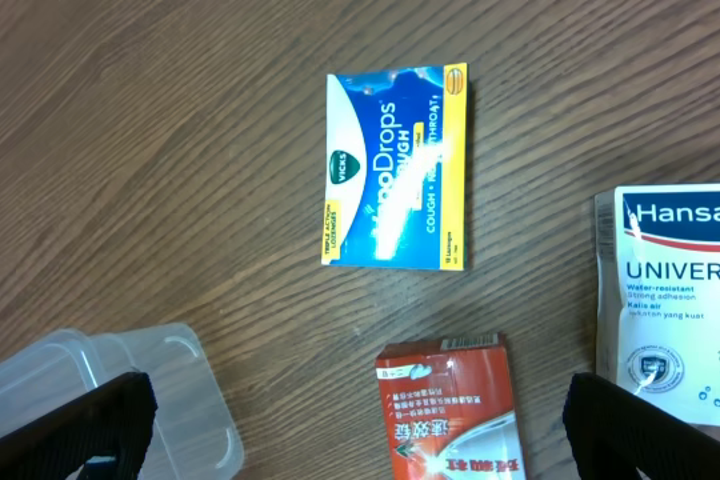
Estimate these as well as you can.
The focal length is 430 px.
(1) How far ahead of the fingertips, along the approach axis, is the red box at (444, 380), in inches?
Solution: 4.1 in
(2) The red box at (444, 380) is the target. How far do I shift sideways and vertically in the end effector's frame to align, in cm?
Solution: 4.7 cm right; 9.1 cm down
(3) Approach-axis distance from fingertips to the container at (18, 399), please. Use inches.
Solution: 8.0 in
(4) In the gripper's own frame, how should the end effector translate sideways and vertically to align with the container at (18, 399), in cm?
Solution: 29.0 cm left; 20.8 cm down
